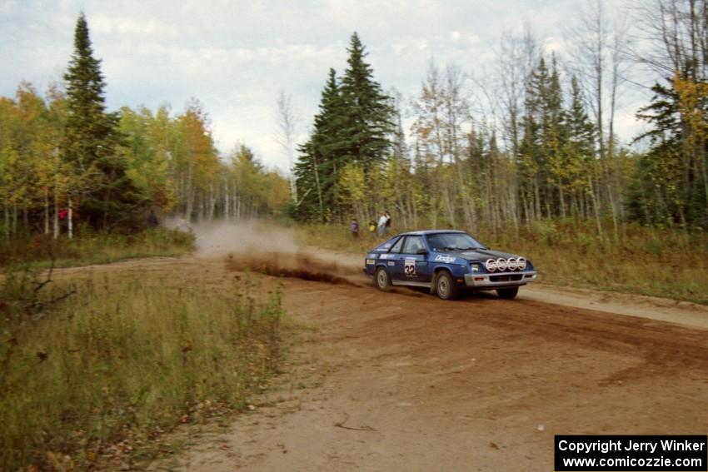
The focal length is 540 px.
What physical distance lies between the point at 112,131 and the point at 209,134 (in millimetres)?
25328

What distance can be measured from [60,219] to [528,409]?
105 feet

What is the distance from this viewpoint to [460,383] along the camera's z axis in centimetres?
689

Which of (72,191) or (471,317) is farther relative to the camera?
(72,191)

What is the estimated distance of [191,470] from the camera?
15.0 ft

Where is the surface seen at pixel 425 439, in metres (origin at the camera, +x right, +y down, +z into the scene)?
(0.68, 1.95, 5.17)

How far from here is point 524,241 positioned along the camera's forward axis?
24688 mm

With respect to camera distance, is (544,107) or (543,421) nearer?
(543,421)

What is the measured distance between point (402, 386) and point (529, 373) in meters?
1.72

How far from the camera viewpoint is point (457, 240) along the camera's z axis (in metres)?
14.0

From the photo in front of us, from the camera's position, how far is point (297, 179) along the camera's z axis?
5703 cm

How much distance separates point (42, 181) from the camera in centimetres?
2741

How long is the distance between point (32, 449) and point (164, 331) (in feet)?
13.3

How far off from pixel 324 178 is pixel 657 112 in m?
29.5

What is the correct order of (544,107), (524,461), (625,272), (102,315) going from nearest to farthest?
(524,461) < (102,315) < (625,272) < (544,107)

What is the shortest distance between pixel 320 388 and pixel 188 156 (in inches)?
2046

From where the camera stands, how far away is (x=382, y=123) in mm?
48875

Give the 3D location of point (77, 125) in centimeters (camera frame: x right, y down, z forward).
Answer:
(-1571, -630, 3059)

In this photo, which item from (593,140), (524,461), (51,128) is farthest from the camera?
(593,140)

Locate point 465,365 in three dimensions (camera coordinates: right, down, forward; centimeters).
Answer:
(159, 186, 770)

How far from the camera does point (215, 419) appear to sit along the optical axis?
19.5ft

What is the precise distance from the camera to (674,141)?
88.8 ft

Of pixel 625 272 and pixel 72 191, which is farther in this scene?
pixel 72 191
